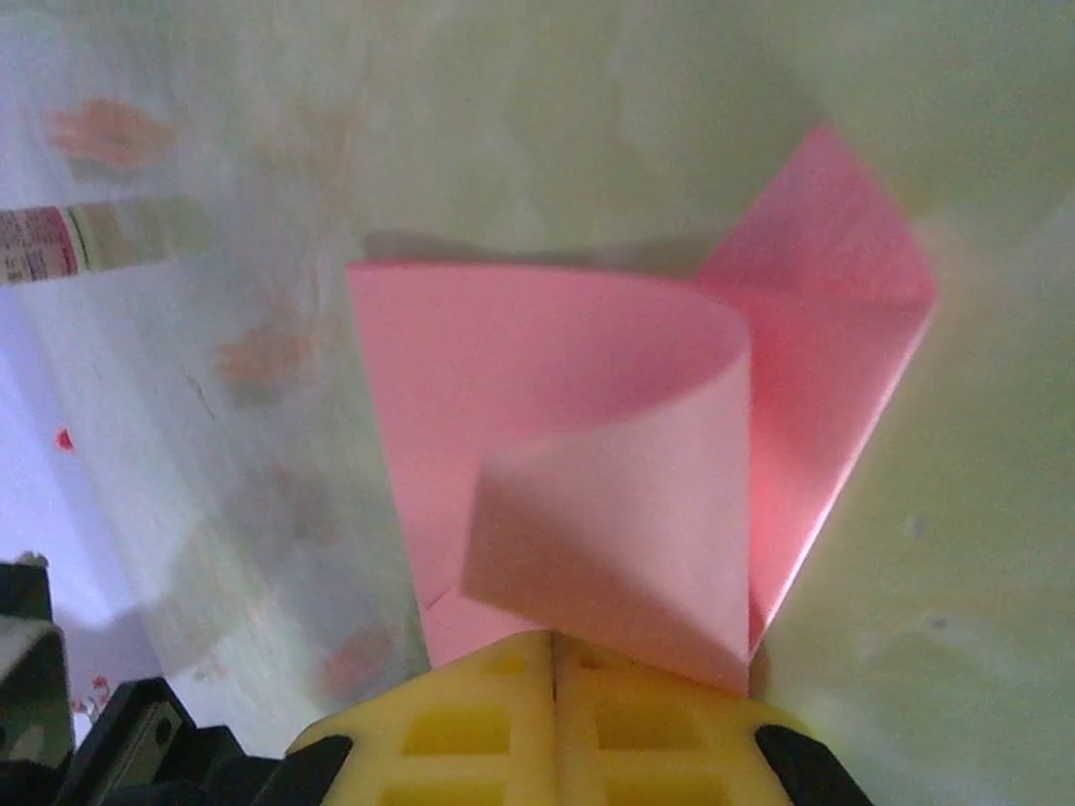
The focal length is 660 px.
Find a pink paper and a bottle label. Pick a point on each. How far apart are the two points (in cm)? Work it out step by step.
Pink paper: at (583, 437), depth ≈ 7.9 cm
Bottle label: at (42, 244), depth ≈ 25.4 cm
Gap across the image ≈ 21.2 cm
Depth gap = 25.4 − 7.9 = 17.5 cm
Distance = √(gap across the image² + depth gap²) = √(21.2² + 17.5²) = 27.5 cm
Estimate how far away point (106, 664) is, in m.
0.664
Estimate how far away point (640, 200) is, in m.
0.062
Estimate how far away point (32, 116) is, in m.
0.260
